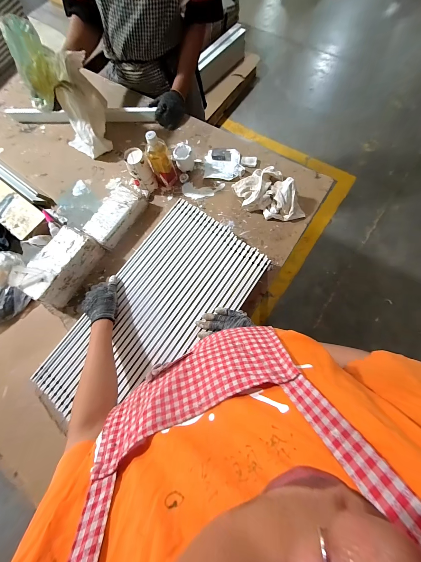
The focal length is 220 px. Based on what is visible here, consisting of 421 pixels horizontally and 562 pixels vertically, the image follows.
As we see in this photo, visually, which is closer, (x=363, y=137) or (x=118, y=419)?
(x=118, y=419)

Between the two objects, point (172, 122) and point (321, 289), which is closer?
point (172, 122)

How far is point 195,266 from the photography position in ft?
2.15

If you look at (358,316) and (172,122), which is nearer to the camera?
(172,122)

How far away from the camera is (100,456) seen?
0.23 m

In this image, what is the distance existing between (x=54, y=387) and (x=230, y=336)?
0.56 meters

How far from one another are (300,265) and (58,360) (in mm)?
1433

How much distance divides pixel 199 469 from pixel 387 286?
1.93 meters

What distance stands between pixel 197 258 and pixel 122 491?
534 mm

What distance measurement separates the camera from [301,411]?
0.620 feet

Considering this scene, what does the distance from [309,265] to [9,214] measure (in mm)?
1574

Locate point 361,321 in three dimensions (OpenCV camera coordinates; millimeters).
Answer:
(1021, 271, 1504)

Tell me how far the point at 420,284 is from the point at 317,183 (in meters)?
1.28

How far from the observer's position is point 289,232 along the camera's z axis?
712mm

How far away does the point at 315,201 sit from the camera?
2.417ft

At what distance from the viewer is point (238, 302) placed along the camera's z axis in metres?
0.60

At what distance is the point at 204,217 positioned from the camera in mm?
698

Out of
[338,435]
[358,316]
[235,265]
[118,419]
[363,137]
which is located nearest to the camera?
[338,435]

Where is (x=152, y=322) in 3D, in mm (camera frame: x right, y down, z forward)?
(-161, 114, 612)

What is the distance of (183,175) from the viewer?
2.624 feet

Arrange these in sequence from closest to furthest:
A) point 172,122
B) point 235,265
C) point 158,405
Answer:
1. point 158,405
2. point 235,265
3. point 172,122

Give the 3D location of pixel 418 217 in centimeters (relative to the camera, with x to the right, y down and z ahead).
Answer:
(141.7, -43.0, 151.3)

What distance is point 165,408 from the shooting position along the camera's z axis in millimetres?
236
